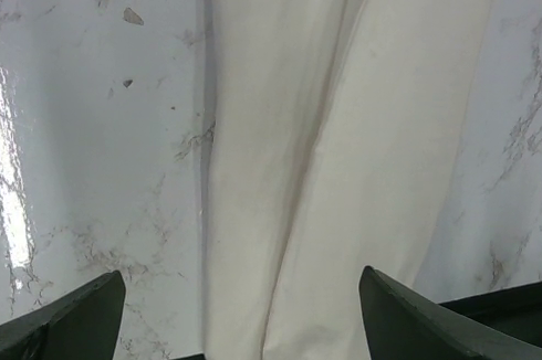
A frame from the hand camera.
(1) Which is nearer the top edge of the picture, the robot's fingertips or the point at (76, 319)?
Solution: the robot's fingertips
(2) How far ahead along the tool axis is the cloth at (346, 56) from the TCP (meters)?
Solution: 0.176
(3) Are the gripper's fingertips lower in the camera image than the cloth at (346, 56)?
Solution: yes
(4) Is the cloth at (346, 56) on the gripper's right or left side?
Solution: right
